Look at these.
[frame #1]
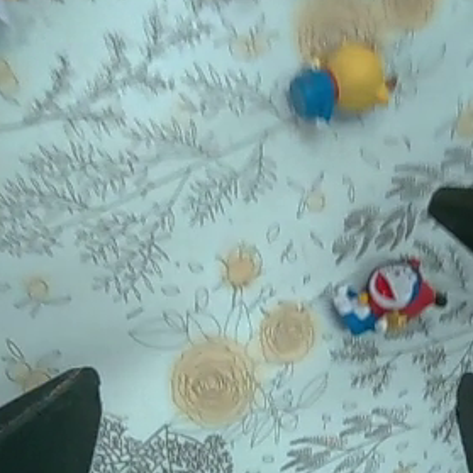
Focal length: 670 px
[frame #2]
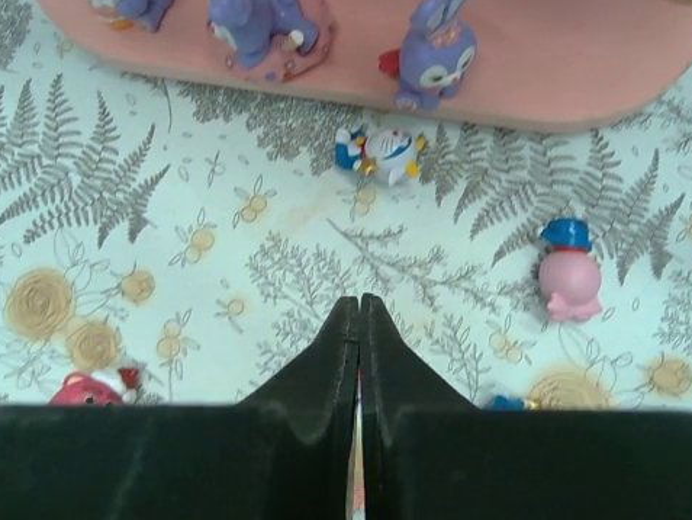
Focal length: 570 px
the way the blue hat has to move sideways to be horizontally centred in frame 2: left.
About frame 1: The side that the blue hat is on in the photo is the right.
